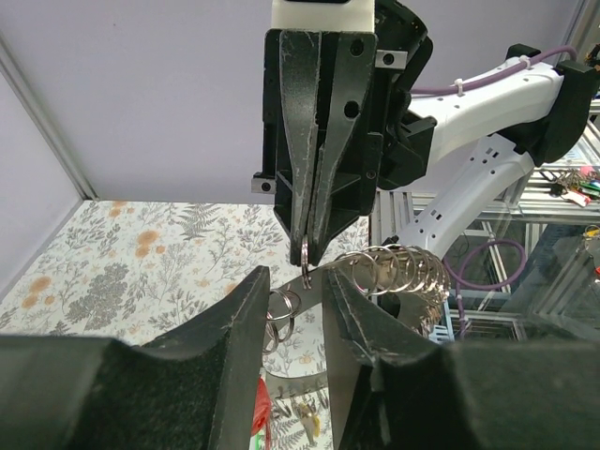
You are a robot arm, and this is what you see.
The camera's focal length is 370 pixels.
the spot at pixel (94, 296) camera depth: 68.9 cm
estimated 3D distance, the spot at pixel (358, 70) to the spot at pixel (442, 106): 20.8 cm
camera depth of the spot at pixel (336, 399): 9.4 cm
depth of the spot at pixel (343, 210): 21.6 cm
